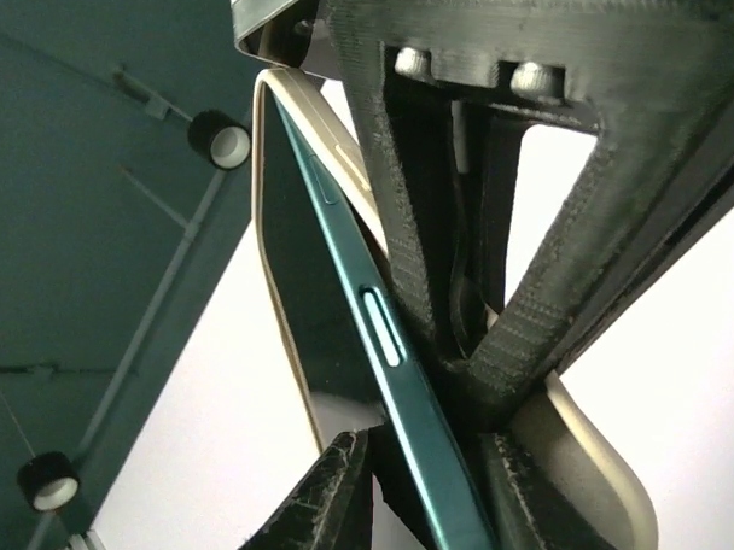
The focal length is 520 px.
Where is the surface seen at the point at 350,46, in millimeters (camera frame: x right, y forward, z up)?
(-2, 82, 36)

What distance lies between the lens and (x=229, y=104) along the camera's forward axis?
6.887 ft

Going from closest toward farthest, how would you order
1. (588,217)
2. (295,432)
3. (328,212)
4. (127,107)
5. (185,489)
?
(588,217) < (328,212) < (295,432) < (185,489) < (127,107)

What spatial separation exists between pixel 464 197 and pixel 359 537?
63 mm

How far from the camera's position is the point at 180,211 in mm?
2168

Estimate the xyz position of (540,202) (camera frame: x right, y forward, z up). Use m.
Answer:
(0.139, 0.406, 0.058)

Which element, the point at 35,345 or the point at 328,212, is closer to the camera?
the point at 328,212

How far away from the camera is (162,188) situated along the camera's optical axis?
6.908 feet

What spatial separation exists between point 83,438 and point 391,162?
108.16 inches

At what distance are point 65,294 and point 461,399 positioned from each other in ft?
7.620

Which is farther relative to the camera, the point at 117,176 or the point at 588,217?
the point at 117,176

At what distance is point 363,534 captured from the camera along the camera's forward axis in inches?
3.44

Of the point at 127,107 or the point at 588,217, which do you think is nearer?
the point at 588,217

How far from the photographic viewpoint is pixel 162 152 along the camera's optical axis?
2057 millimetres

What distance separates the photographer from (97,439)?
241.2cm

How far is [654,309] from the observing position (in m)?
0.364

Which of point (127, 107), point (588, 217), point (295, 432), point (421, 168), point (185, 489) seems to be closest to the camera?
point (588, 217)

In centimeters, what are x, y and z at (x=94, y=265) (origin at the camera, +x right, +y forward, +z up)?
(-104.3, 210.9, 3.6)

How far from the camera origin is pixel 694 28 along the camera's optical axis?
0.047 m

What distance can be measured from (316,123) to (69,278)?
225.2 cm

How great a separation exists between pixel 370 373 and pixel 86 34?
2.109 m

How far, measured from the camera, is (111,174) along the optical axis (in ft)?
6.569

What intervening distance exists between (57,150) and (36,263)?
1.402 feet
